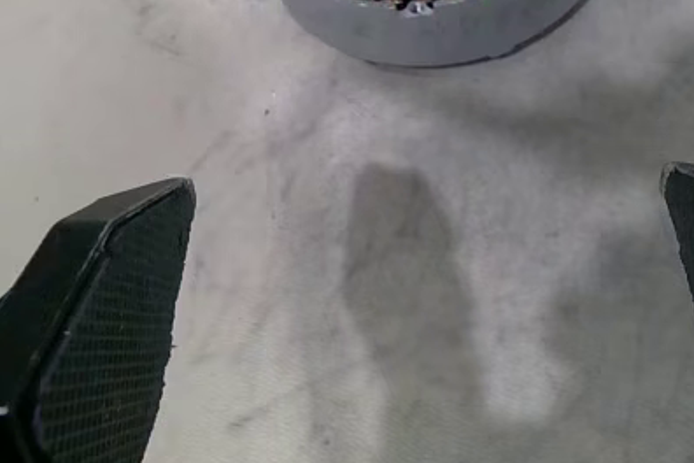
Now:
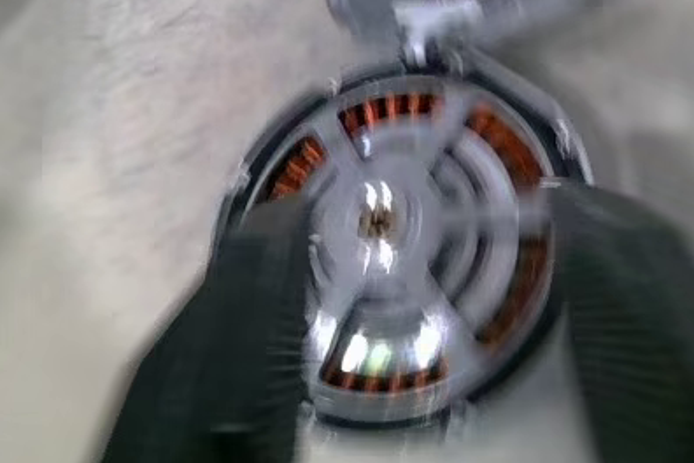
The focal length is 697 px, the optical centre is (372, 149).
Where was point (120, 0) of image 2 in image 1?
out of view
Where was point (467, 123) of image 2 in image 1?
out of view
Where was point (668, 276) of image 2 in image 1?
on the gripper
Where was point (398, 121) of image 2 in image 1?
out of view
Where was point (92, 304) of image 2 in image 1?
out of view
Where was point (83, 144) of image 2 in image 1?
out of view
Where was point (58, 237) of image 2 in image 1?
out of view
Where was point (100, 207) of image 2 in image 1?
out of view
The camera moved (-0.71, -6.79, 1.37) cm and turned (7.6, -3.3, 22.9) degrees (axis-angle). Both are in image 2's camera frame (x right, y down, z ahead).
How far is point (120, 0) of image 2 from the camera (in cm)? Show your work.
Same point in image 1: out of view, so can't triangulate
Depth ≈ 30.0 cm
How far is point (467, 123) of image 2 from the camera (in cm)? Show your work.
Same point in image 1: out of view, so can't triangulate
Depth ≈ 17.1 cm
